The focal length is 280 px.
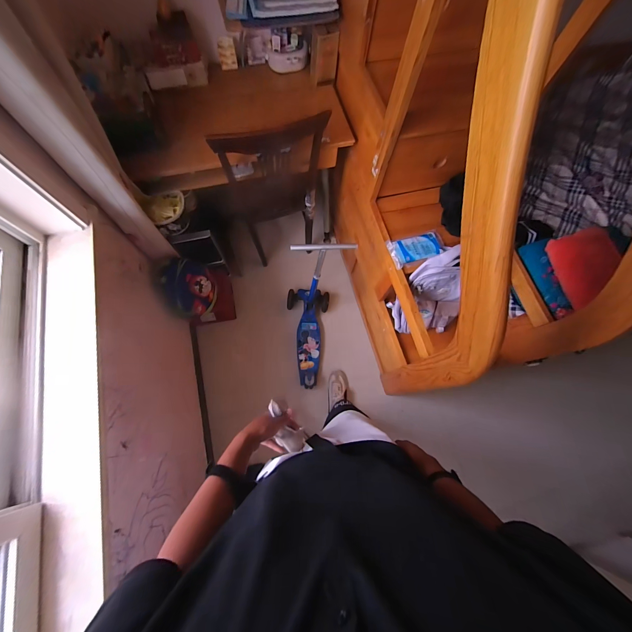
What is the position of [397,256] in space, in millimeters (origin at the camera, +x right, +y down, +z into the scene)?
(314, -229, 1082)

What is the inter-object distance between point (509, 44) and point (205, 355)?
1.569 m

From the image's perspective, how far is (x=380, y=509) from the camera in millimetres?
331

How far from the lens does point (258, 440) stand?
0.582 meters

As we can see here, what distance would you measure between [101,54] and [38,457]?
1.298m

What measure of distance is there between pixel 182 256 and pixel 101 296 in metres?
0.542

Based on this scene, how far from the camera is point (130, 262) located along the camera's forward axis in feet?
3.500

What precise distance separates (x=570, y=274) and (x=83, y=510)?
1647mm

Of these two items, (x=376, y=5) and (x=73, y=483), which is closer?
(x=73, y=483)

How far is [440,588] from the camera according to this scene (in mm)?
216

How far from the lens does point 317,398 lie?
1.435 meters

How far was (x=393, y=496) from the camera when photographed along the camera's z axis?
0.352 meters

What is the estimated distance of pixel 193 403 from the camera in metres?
1.306

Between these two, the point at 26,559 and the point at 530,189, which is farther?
the point at 530,189

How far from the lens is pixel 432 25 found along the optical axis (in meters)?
0.639

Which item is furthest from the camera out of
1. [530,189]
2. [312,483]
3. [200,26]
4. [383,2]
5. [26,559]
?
[530,189]

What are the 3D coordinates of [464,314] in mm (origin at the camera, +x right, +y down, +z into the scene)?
(383, -4, 725)

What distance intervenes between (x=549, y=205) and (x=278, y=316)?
151.6 centimetres

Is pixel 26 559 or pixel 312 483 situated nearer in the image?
pixel 312 483

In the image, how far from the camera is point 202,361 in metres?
1.535

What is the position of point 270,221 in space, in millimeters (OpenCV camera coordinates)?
(-259, -539, 1601)

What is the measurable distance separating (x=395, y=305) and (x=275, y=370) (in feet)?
2.369

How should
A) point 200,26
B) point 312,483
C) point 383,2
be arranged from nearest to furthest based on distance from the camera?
point 312,483 < point 383,2 < point 200,26
